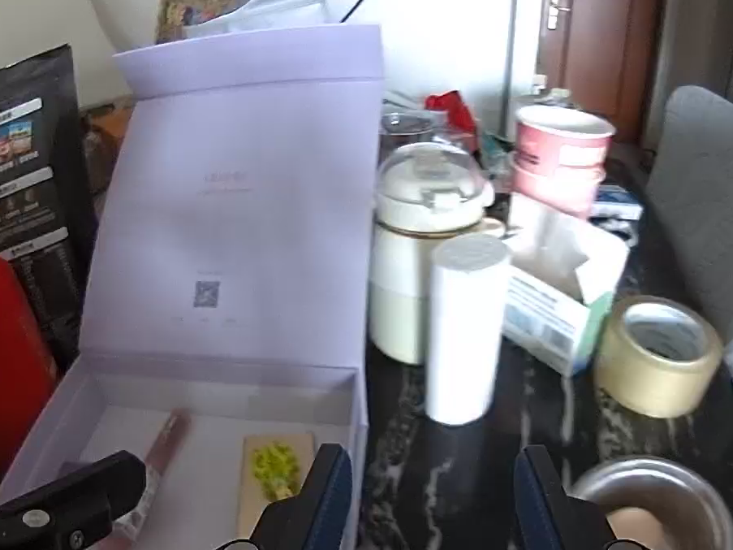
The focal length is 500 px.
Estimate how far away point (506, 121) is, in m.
0.88
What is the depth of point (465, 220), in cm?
32.5
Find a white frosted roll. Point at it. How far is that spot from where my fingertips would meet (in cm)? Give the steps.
Where the fingertips would meet: pixel (436, 463), depth ≈ 12.9 cm
White frosted roll: pixel (467, 267), depth ≈ 28.3 cm
Ahead = object depth - fingertip depth = 28.3 - 12.9 = 15.4 cm
Right of the fingertips ≈ 1.9 cm
Down from the fingertips ≈ -7.0 cm
Distance = √(ahead² + right² + down²) = √(15.4² + 1.9² + (-7.0)²) = 17.0 cm
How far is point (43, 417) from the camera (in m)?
0.26
